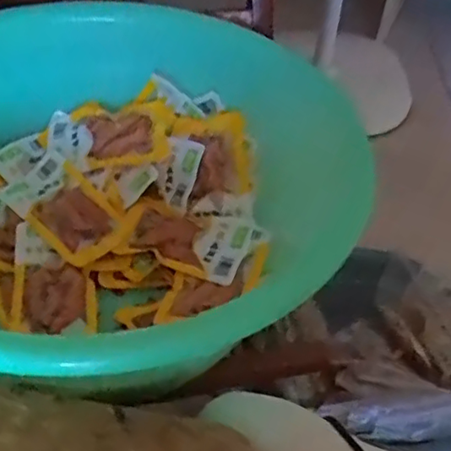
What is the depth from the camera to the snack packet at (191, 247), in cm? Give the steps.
Edges: (125, 218), (246, 256)
Real size across the view ≈ 13.0 cm
Apparent size = √((246 - 125)² + (256 - 218)²) = 127 px
Focal length ≈ 610 px
Distance from the camera = focal length · real size / apparent size = 610 · 13.0 / 127 = 62.4 cm
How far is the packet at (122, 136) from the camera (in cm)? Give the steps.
Edges: (72, 120), (170, 111)
Real size across the view ≈ 11.2 cm
Apparent size = √((170 - 72)² + (120 - 111)²) = 98 px
Distance from the camera = focal length · real size / apparent size = 610 · 11.2 / 98 = 69.7 cm
